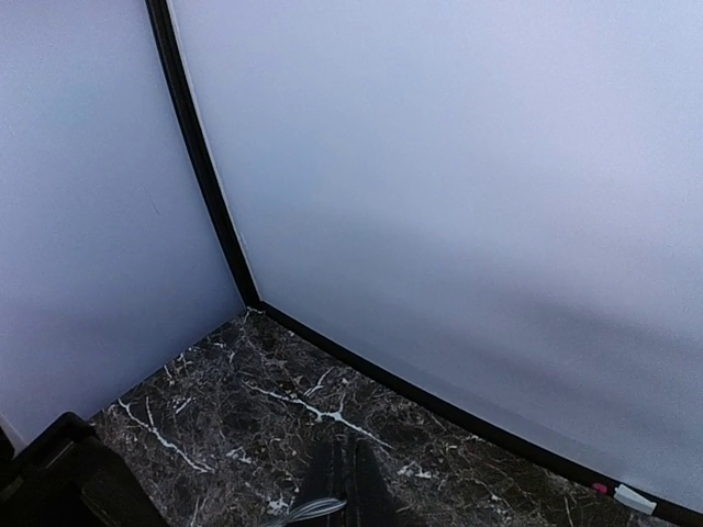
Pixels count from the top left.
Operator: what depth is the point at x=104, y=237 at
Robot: 589 mm
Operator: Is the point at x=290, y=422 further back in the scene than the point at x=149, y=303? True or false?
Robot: false
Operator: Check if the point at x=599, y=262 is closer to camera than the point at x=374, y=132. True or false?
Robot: true
